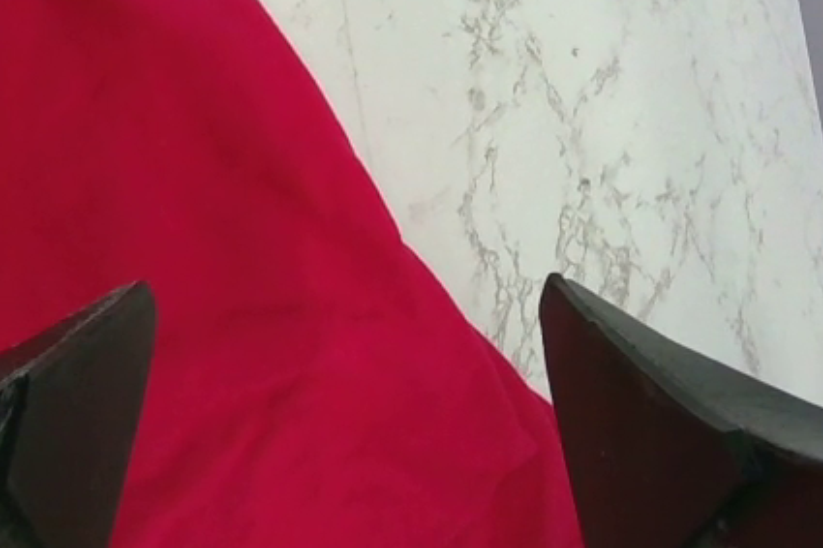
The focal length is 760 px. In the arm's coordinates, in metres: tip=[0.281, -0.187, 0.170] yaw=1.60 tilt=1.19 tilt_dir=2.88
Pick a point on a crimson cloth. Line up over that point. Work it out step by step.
Crimson cloth: at (72, 117)
Spot straight below the gripper: (92, 334)
Offset right in the picture ~ -0.020 m
Offset up in the picture ~ 0.073 m
Picture right, in the arm's axes = (cos(yaw), sin(yaw)) = (cos(1.60), sin(1.60)) = (-0.029, 1.000)
Picture up, in the arm's axes = (-sin(yaw), cos(yaw)) = (-1.000, -0.029)
Move = offset right * picture right + offset up * picture up = -0.020 * (-0.029, 1.000) + 0.073 * (-1.000, -0.029) = (-0.072, -0.022) m
New position = tip + move = (0.281, -0.187) + (-0.072, -0.022) = (0.209, -0.209) m
Length of the move = sqrt((-0.072)**2 + (-0.022)**2) = 0.075 m
Already lined up (within 0.02 m)? 0.075 >= 0.02, so no
